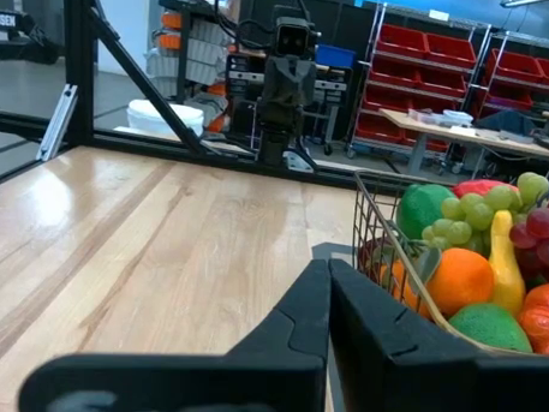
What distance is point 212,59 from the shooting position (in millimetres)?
2620

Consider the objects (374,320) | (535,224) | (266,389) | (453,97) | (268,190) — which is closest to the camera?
(266,389)

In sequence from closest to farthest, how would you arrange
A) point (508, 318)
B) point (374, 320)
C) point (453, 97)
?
point (374, 320), point (508, 318), point (453, 97)

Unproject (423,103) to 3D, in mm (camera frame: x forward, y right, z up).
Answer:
(4326, 1686, 1155)

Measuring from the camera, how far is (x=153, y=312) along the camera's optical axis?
1.125ft

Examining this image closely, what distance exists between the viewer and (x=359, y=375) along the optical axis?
2.83 inches

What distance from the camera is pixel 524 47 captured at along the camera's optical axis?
440.6 centimetres

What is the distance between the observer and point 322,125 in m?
4.62

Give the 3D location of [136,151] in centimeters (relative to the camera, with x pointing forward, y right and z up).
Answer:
(74.3, -26.1, 10.2)

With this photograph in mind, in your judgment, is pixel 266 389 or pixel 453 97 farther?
pixel 453 97

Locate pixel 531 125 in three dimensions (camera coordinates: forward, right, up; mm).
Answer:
(3029, 2068, 648)

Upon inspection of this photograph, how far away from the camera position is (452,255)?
249 millimetres

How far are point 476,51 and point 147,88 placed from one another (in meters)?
4.71

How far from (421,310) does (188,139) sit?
0.59m

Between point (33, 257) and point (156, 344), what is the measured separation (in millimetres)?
176

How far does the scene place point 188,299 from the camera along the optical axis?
368 millimetres

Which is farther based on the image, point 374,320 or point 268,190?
point 268,190

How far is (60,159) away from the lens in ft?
2.16

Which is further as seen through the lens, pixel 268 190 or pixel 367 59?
pixel 367 59

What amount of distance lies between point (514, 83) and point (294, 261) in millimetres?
4880

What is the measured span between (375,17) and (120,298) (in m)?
4.64

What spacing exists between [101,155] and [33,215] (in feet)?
0.85

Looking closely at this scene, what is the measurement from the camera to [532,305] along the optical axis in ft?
0.76
